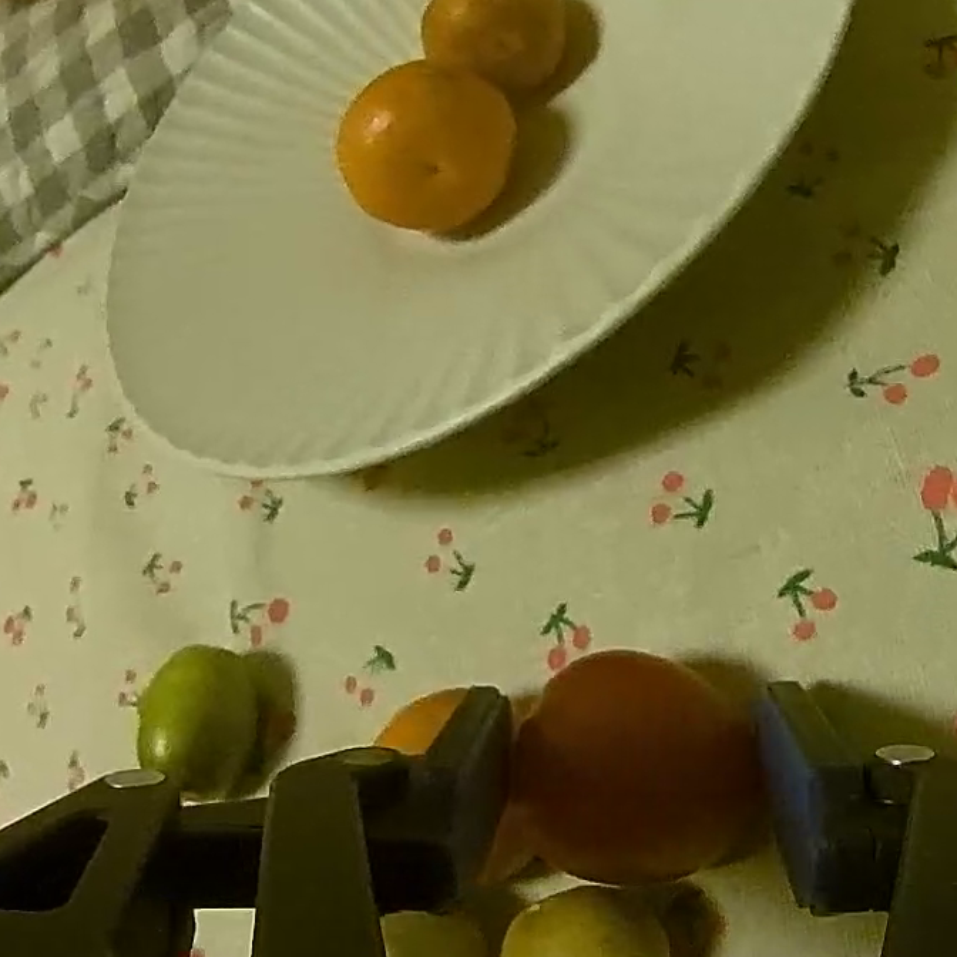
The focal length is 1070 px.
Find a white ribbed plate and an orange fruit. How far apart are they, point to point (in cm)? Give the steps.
White ribbed plate: pixel (289, 335), depth ≈ 24.2 cm
Orange fruit: pixel (423, 148), depth ≈ 23.0 cm
Gap in the image plane ≈ 5.3 cm
Depth gap = 24.2 - 23.0 = 1.2 cm
Distance = sqrt(gap in the image plane^2 + depth gap^2) = sqrt(5.3^2 + 1.2^2) = 5.4 cm
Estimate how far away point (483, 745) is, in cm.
11.8
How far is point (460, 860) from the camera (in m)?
0.097
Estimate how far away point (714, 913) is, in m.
0.161
